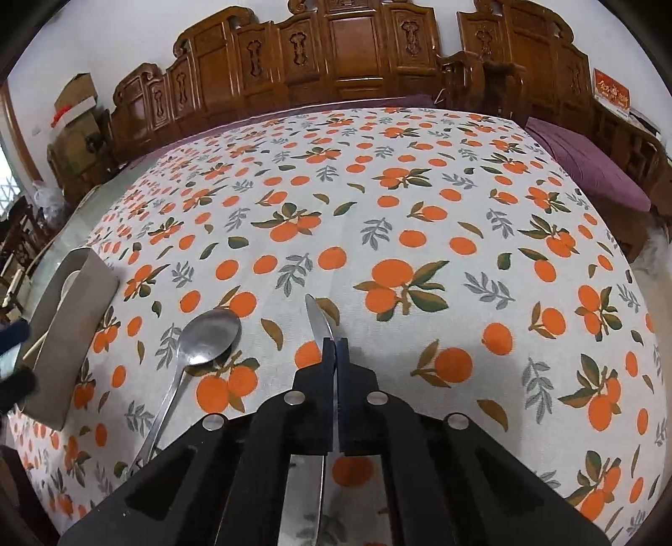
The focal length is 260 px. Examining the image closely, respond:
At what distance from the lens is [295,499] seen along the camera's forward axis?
0.309ft

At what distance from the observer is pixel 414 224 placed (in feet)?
0.643

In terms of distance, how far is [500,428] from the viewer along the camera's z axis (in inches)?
3.87

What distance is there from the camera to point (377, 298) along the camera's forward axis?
16.1 centimetres

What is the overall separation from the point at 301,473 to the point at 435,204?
0.222 m

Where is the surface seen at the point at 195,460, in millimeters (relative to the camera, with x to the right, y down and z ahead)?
(-36, 46, 49)

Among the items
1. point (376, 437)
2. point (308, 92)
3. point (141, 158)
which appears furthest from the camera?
point (141, 158)

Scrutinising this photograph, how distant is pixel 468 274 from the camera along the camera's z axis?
160 mm

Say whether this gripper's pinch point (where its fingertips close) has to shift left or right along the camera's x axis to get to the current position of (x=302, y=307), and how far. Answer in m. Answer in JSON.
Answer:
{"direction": "left", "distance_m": 0.022}

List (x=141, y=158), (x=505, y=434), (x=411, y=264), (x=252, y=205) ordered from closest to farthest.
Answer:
1. (x=505, y=434)
2. (x=411, y=264)
3. (x=252, y=205)
4. (x=141, y=158)

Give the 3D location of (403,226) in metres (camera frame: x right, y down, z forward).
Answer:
(0.055, -0.045, 0.197)

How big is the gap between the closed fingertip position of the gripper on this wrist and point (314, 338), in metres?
0.025

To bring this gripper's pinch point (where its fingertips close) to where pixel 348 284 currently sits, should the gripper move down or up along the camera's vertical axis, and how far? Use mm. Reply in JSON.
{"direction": "up", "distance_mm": 36}

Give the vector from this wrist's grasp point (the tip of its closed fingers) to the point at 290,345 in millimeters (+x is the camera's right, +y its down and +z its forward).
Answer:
(-27, 0, 21)

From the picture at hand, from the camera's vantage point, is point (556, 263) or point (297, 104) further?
point (297, 104)

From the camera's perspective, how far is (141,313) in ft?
0.612

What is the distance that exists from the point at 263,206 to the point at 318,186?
6.0 cm

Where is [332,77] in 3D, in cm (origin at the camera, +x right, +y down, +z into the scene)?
(-0.9, -87.5, 84.0)

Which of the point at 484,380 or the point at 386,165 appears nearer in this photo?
the point at 484,380

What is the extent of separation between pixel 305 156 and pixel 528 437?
0.360m

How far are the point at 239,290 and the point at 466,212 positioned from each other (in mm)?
197

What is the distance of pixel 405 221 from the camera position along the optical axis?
20.1 cm

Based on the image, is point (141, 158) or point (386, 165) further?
point (141, 158)

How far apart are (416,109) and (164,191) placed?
48.8 cm

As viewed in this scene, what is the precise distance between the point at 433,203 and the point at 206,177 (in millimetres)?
319

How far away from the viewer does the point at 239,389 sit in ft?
0.446

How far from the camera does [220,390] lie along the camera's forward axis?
0.137 meters
